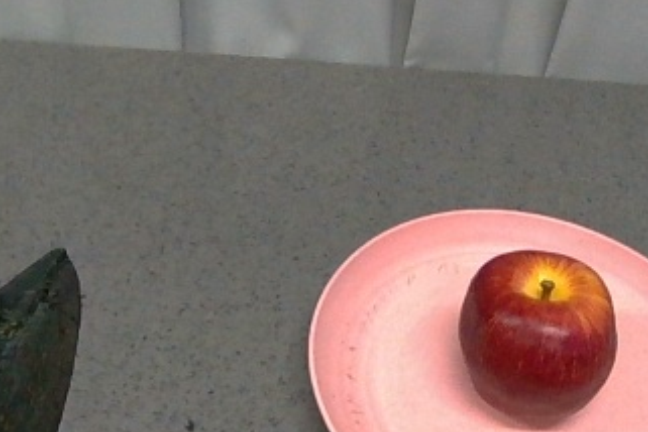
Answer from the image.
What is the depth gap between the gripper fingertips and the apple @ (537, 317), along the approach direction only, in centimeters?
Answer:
About 20 cm
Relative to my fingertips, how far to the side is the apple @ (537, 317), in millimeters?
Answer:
Right by 87 mm
